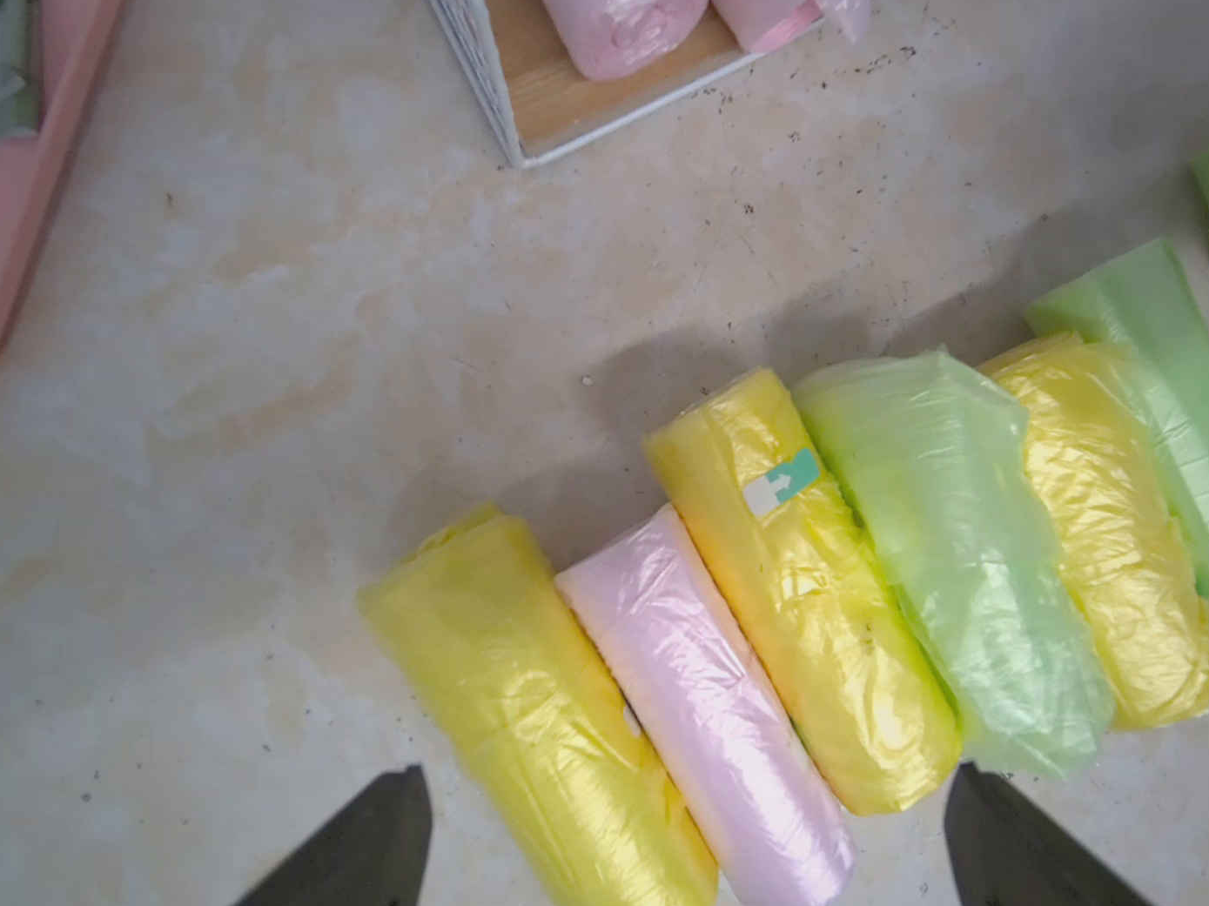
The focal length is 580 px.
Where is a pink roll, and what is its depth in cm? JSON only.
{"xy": [648, 604], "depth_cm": 17.9}
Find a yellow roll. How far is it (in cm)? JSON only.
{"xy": [468, 614], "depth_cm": 16.9}
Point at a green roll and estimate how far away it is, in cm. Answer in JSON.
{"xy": [1130, 303], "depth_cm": 20.0}
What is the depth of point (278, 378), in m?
0.21
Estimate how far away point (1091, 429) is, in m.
0.19
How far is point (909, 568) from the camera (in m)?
0.18
